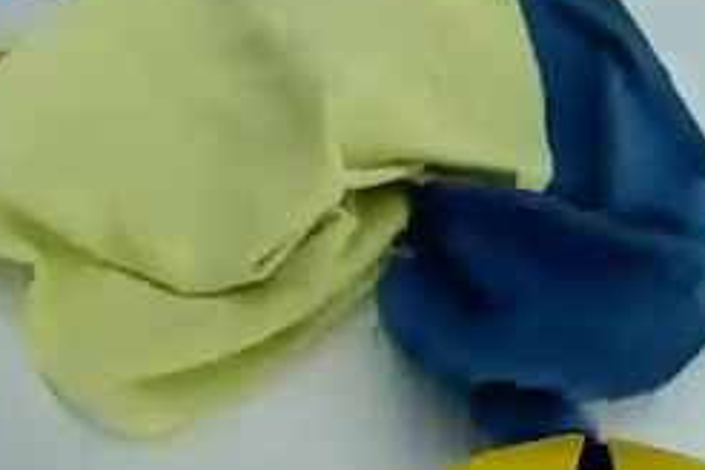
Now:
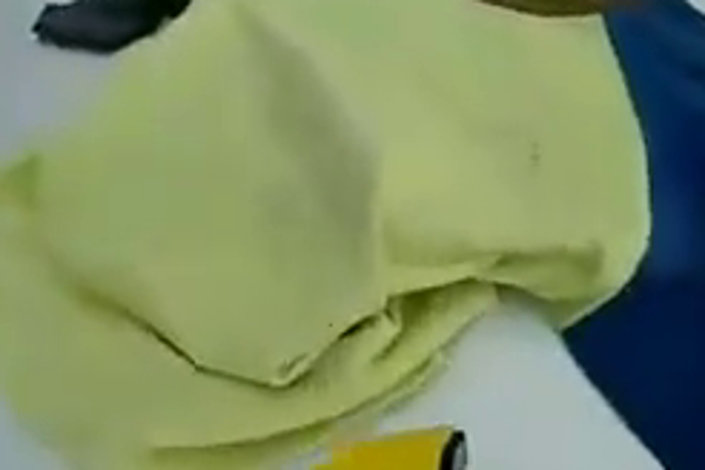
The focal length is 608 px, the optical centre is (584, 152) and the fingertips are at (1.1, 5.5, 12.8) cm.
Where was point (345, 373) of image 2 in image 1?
[308, 273]
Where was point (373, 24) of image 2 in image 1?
out of view
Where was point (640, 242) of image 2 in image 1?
[543, 174]
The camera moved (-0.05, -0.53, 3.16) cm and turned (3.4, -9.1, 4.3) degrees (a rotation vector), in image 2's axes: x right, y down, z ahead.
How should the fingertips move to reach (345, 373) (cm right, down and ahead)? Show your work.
Same point in image 1: (308, 273)
Lens distortion: too large to triangulate
Depth by eye ≈ 16.9 cm
Right of the camera ≈ -7.4 cm
Down from the camera ≈ 6.9 cm
Offset = (right, down, depth) - fingertips = (-7.4, 6.9, 16.9) - (1.1, 5.5, 12.8) = (-8.5, 1.4, 4.1) cm
Would closing now pinch that exact spot? no
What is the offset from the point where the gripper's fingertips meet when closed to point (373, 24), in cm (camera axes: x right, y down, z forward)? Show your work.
Same point in image 1: out of view, so can't triangulate
Depth by eye ≈ 30.7 cm
Right of the camera ≈ -11.3 cm
Down from the camera ≈ -6.9 cm
Offset = (right, down, depth) - fingertips = (-11.3, -6.9, 30.7) - (1.1, 5.5, 12.8) = (-12.4, -12.4, 17.9) cm
Would closing now pinch that exact spot? no
